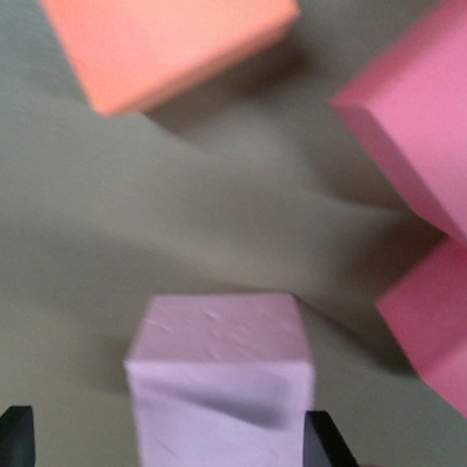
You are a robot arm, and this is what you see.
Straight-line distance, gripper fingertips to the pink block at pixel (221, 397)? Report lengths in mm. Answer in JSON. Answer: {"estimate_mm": 24}
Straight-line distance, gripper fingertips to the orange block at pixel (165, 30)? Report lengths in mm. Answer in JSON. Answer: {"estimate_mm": 131}
